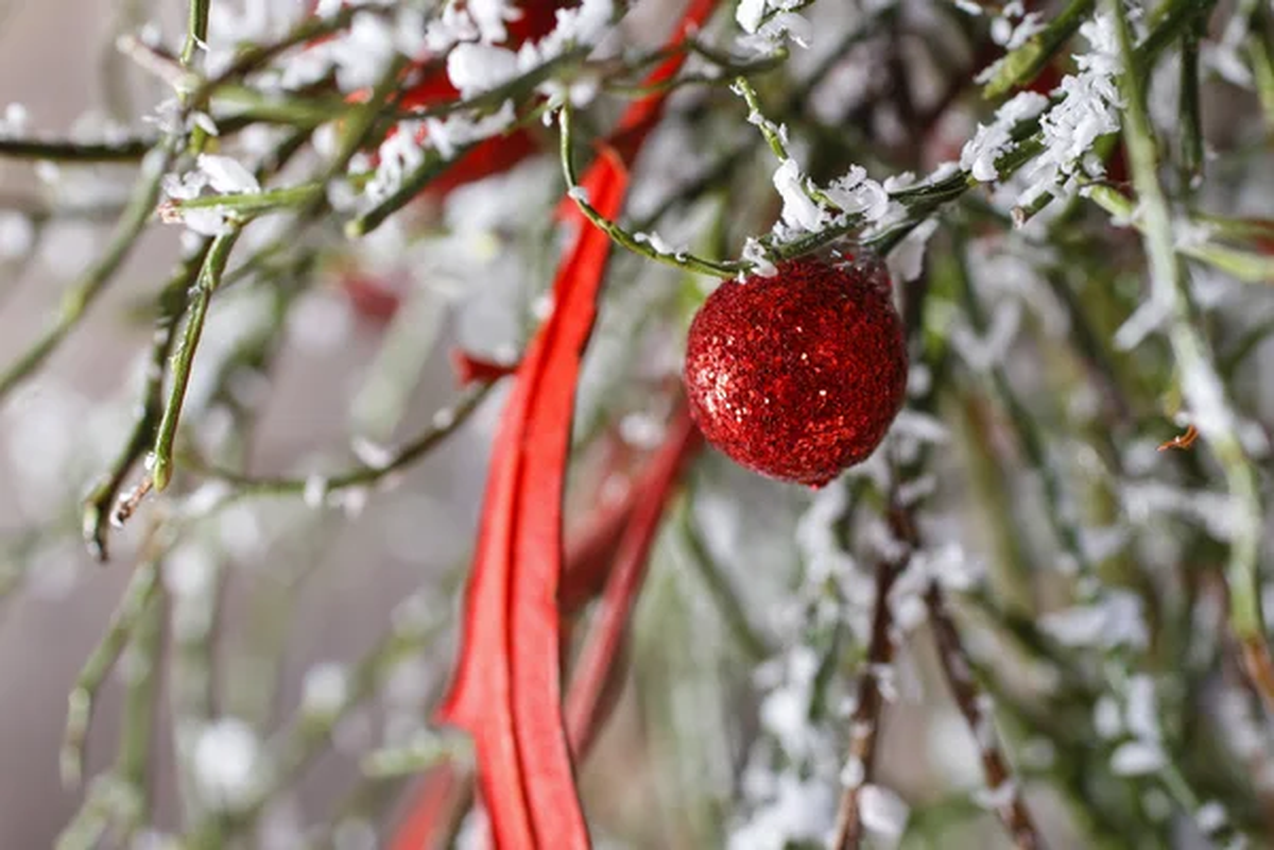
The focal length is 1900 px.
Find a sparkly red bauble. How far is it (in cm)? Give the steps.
Position in the image: (797, 368)
Opposite edges: (708, 438), (888, 298)
Apparent span = √((888 - 708)² + (438 - 298)²) = 228 px
Actual span ≈ 2.5 cm
Distance = focal length × actual span / apparent span = 1900 × 2.5 / 228 = 20.8 cm
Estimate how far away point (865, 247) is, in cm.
21.7
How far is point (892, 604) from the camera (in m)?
0.261
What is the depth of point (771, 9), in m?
0.205
